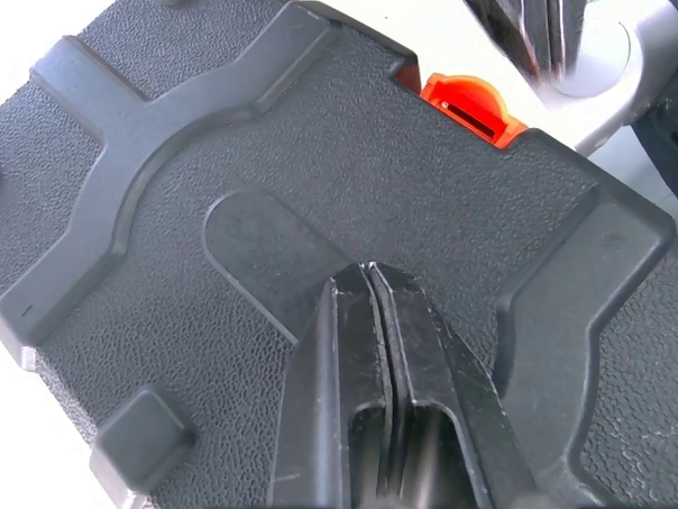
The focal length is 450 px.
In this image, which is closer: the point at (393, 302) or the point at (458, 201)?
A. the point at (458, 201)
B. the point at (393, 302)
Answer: B. the point at (393, 302)
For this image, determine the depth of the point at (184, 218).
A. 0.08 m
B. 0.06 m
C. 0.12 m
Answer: C. 0.12 m
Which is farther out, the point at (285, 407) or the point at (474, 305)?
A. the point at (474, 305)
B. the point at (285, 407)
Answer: A. the point at (474, 305)
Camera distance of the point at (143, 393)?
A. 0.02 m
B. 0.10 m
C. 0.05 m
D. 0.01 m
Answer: B. 0.10 m
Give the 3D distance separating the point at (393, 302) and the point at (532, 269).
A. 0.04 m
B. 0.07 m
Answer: A. 0.04 m
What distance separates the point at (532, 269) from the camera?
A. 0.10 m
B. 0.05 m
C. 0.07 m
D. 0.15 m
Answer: A. 0.10 m
